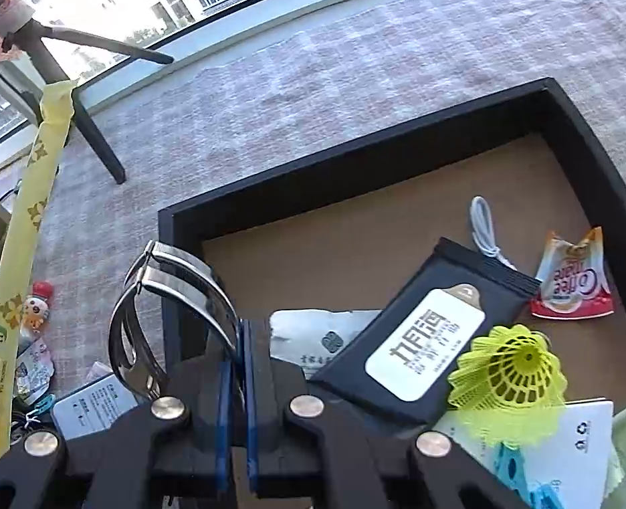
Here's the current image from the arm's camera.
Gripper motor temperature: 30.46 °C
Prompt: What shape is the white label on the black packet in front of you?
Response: A rectangle with rounded corners

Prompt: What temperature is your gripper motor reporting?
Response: 30.46 °C

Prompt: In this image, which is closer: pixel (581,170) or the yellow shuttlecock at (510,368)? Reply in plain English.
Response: It's the yellow shuttlecock at (510,368).

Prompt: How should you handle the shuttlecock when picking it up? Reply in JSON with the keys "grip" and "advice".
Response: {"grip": "gentle", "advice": "Close your jaws lightly so the thin netted skirt isn't crushed."}

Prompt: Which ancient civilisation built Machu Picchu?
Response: Machu Picchu was built by the Inca civilisation in the 15th century.

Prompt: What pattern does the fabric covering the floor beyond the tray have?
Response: A pale checked pattern

